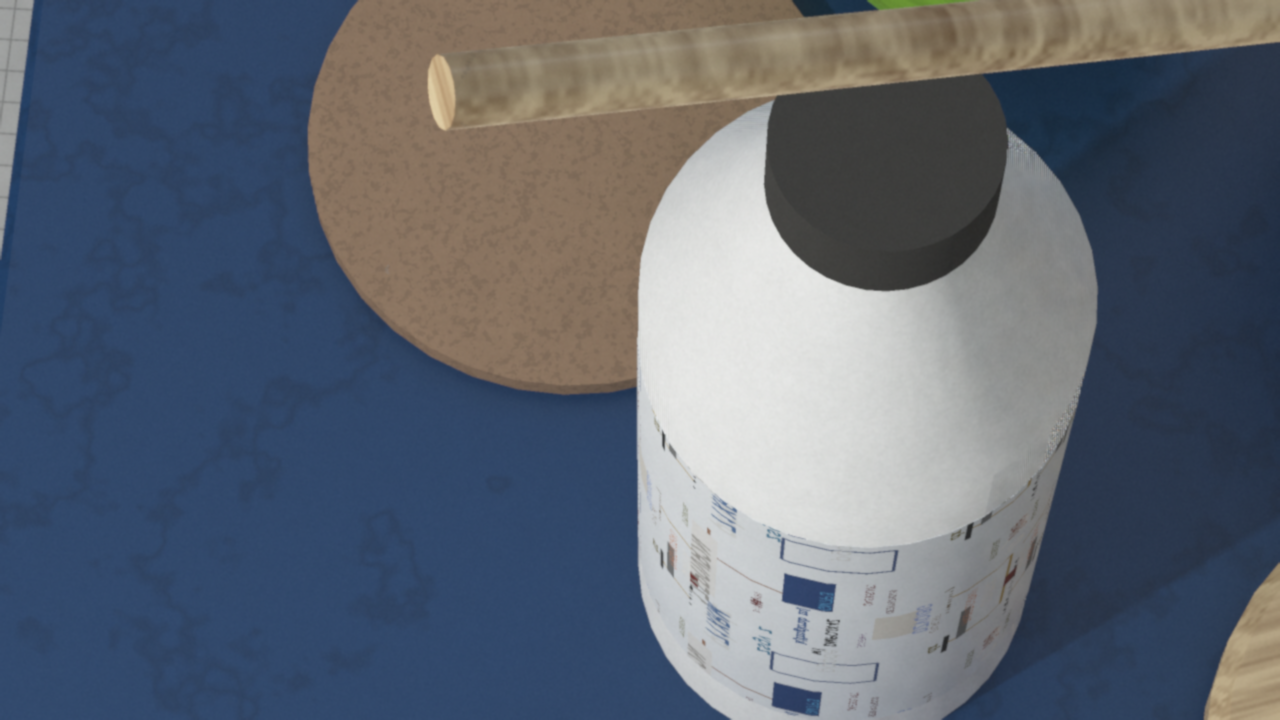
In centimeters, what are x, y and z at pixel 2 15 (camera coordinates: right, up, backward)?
(-25.4, 13.7, -174.3)

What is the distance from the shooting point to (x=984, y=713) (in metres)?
0.685

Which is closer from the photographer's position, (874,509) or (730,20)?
(874,509)

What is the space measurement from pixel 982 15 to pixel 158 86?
38.4cm

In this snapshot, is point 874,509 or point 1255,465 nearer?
point 874,509

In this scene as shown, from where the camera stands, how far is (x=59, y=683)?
68.7cm

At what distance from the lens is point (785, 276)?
1.837 ft

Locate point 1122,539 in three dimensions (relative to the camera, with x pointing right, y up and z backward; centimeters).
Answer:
(7.7, -2.9, -69.6)

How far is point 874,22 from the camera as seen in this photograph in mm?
353

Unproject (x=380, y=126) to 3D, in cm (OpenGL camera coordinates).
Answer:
(-4.3, 3.8, -71.8)

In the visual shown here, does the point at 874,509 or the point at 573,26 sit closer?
the point at 874,509

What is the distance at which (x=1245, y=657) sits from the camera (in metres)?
0.674

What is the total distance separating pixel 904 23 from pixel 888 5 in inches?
13.57

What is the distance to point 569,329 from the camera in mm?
705

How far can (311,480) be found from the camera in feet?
2.295

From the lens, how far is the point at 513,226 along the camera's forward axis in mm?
711

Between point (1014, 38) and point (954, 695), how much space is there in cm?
33.0

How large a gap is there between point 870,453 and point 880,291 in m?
0.027

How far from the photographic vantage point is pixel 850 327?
1.834 ft

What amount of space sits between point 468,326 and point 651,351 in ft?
0.403

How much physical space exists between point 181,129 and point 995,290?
0.660 feet
